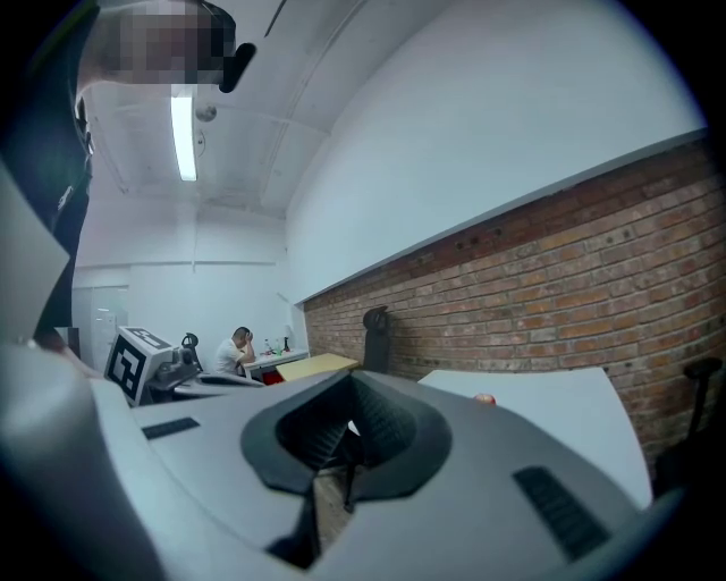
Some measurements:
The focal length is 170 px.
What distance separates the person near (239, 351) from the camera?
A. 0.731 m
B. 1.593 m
B. 1.593 m
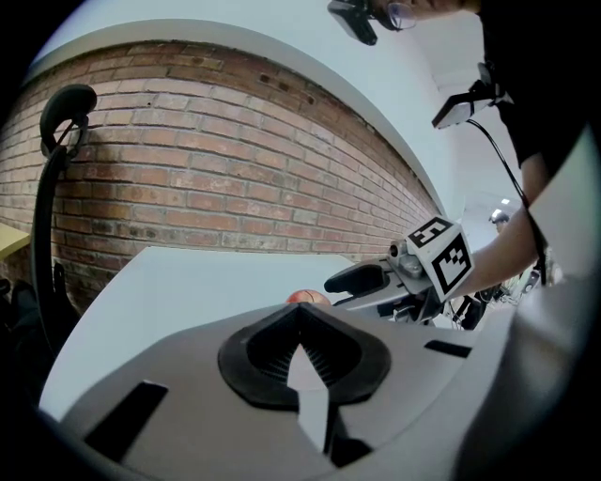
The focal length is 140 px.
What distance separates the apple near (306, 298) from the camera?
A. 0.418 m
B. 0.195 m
B. 0.195 m
